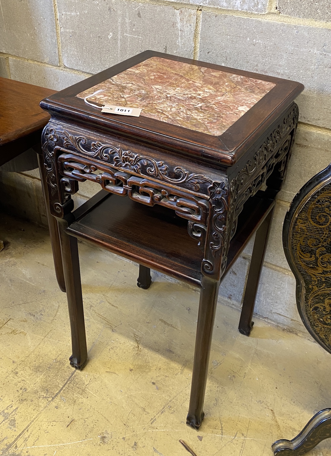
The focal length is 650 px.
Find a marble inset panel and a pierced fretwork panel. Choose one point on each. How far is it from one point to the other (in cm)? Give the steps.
Marble inset panel: at (182, 94), depth ~ 141.1 cm
Pierced fretwork panel: at (134, 187), depth ~ 136.4 cm
Difference across the image ~ 22.9 cm
Depth difference = 141.1 - 136.4 = 4.7 cm
Distance = sqrt(difference across the image**2 + depth difference**2) = sqrt(22.9**2 + 4.7**2) = 23.4 cm
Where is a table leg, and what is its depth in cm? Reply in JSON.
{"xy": [202, 350], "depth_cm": 148.2}
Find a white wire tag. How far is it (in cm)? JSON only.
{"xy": [114, 107], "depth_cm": 133.0}
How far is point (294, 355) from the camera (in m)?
1.849
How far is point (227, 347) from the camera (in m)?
1.864
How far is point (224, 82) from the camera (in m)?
1.480
